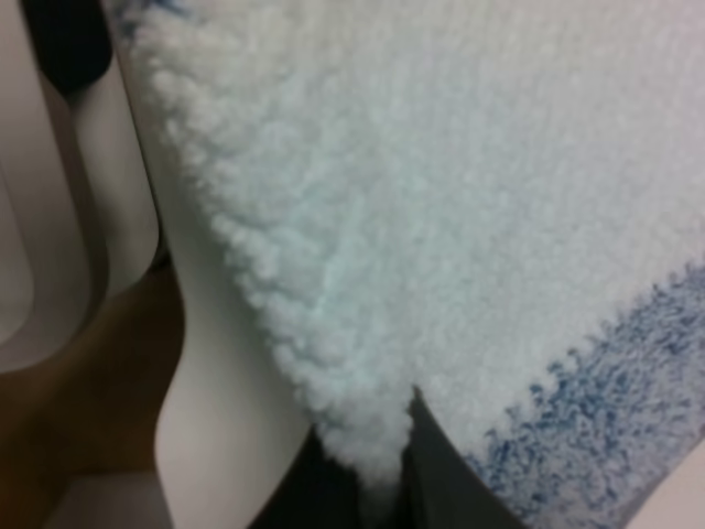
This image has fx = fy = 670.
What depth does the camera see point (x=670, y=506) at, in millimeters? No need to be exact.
266
